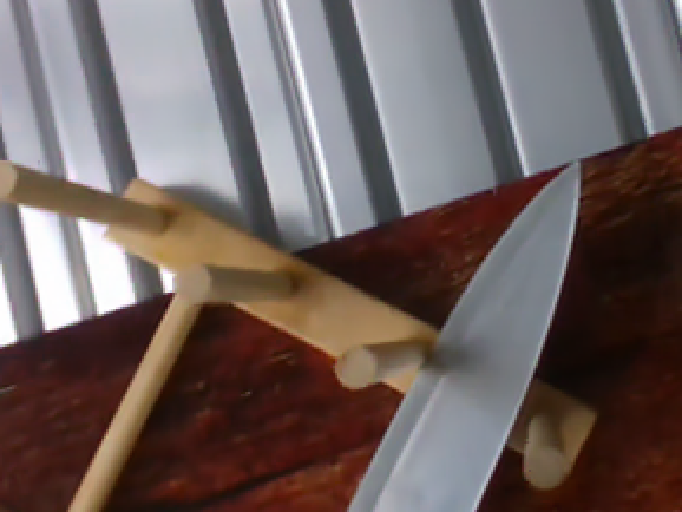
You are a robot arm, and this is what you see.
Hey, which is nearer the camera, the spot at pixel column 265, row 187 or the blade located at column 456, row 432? The blade located at column 456, row 432.
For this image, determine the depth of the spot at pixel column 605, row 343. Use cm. 31.7cm.
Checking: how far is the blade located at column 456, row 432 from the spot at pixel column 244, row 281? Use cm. 7.3cm.
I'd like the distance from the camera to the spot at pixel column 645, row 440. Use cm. 31.3cm.
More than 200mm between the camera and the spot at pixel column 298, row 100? Yes.
